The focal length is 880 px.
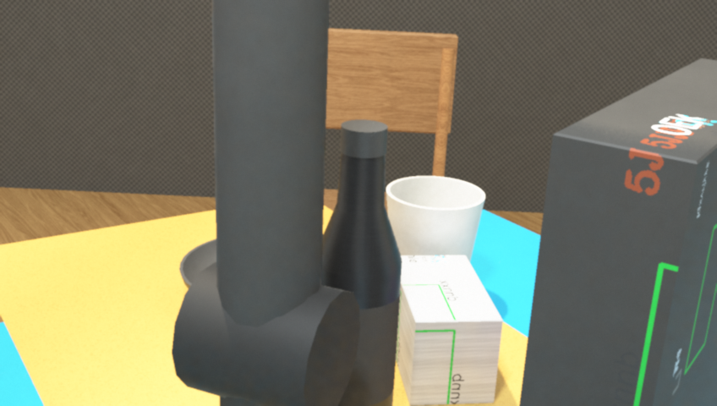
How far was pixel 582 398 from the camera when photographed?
13.49 inches

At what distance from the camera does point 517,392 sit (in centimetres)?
70.1

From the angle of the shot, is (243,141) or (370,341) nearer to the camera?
(243,141)

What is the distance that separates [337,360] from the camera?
51.8cm

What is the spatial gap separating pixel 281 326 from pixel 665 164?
0.822 feet

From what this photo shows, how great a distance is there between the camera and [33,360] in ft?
2.34

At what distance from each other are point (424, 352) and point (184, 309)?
0.22 meters

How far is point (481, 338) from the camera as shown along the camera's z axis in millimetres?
662

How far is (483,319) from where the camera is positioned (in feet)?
2.16

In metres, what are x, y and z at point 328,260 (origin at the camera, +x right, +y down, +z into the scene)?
(-0.020, 0.037, 0.574)

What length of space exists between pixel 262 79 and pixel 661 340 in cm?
22.9

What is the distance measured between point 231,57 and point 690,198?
23.9 centimetres

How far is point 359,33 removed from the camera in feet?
6.54

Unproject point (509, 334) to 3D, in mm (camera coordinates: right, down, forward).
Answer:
(136, 119, 790)

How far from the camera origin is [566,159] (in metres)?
0.32

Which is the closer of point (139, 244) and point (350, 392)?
point (350, 392)

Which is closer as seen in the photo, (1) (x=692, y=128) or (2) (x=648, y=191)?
(2) (x=648, y=191)
